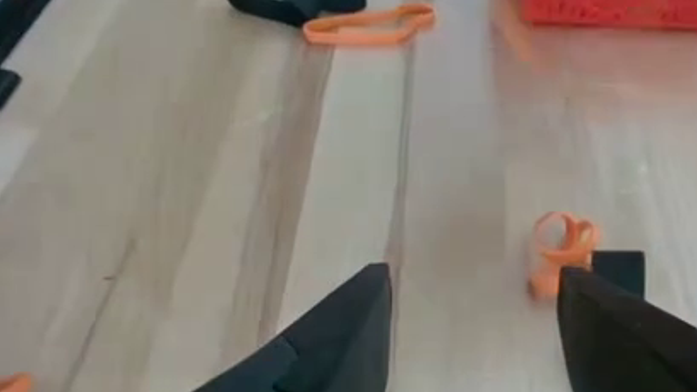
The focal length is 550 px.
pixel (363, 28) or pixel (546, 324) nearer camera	Pixel (546, 324)
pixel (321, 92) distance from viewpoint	30.5 cm
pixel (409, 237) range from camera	24.4 cm
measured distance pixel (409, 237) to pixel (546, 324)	6.9 cm
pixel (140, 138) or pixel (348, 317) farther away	Pixel (140, 138)
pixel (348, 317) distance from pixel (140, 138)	24.1 cm
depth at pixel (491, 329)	21.5 cm
